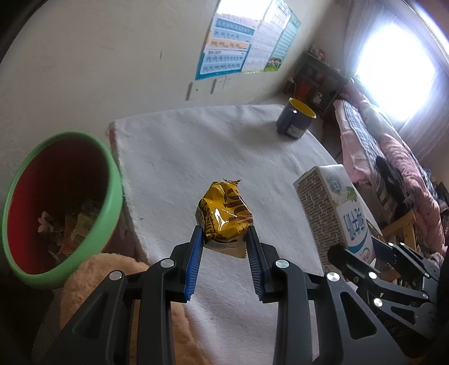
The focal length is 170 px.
[request] To grasp the crumpled yellow snack wrapper @ (224, 216), what opening width is needed (cm)? Number only.
[reply] 4.4
[request] Need to know the nearer one: the tan plush cushion @ (89, 282) or the white-covered table @ (182, 146).
[reply] tan plush cushion
